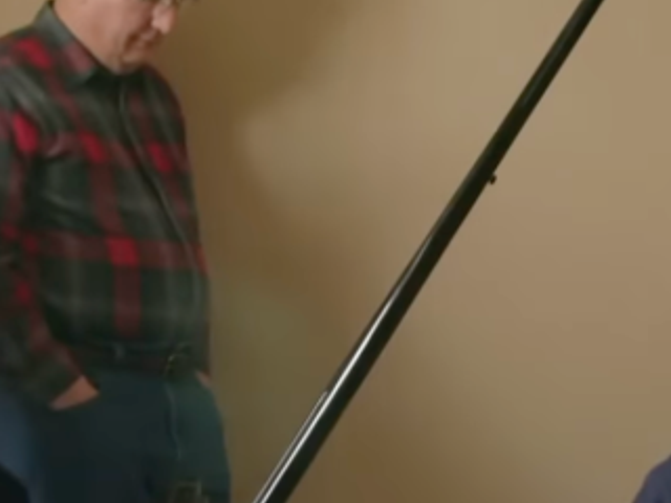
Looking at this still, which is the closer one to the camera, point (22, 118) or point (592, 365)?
point (22, 118)

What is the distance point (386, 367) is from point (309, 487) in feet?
0.81

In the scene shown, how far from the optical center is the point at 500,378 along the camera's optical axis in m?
2.19

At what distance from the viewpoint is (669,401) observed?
2213 millimetres

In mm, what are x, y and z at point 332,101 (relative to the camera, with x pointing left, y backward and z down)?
(2, -2088, -239)

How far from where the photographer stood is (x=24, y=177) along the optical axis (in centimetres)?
177

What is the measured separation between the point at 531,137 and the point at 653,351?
1.42 ft

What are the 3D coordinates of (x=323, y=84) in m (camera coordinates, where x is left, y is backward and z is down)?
(0.01, -2.08, -0.26)

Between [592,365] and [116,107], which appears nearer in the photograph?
[116,107]

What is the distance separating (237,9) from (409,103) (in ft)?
1.01

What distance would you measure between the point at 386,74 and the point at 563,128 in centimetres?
31

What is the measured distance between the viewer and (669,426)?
222cm

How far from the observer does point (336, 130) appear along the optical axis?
2096mm

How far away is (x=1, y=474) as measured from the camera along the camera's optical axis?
1711mm

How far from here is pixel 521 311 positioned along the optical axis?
2181mm

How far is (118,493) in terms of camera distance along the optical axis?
1.93 metres

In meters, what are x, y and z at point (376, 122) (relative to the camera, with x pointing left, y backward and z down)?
(-0.07, -2.10, -0.21)

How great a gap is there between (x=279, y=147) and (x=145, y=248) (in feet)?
1.00

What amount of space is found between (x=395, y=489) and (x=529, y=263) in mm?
456

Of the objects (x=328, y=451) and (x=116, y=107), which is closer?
(x=116, y=107)

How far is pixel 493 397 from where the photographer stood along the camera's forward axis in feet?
7.20
